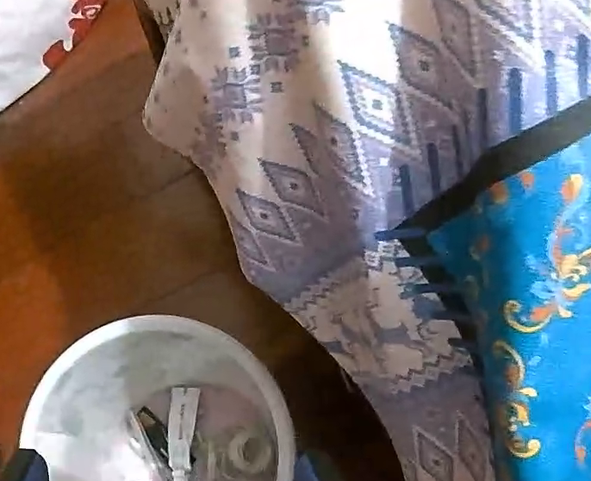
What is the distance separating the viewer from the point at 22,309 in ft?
1.780

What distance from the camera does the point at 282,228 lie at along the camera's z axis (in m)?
0.184

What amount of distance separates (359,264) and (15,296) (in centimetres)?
51.6

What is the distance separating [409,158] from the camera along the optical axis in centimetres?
14.1

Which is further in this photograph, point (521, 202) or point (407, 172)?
point (407, 172)

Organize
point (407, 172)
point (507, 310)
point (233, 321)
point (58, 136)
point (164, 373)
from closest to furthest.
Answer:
point (507, 310), point (407, 172), point (164, 373), point (233, 321), point (58, 136)

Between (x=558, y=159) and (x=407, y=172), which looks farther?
(x=407, y=172)

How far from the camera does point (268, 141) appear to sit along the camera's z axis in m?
0.167

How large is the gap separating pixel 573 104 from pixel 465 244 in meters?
0.048

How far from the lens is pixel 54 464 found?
1.068 ft

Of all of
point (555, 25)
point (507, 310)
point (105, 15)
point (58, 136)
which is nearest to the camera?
point (555, 25)

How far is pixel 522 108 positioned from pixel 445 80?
2.1 cm

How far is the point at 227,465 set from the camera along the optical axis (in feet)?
1.444

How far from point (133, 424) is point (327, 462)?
410 millimetres

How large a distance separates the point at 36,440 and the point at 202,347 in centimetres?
13.2

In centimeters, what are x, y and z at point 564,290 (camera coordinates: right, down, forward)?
(6.5, 0.9, 11.5)

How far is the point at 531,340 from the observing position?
0.391 ft

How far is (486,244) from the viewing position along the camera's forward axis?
128 mm

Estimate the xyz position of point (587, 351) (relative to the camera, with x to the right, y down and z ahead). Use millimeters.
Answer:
(73, 23, 114)

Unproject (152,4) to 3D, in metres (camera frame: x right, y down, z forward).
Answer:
(-0.063, -0.119, 0.238)

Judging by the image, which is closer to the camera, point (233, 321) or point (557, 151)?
point (557, 151)

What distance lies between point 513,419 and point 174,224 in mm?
504

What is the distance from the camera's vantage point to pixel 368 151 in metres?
0.145
